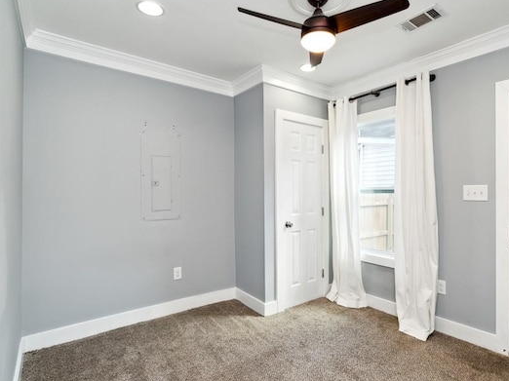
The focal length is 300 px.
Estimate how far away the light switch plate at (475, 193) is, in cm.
248.3
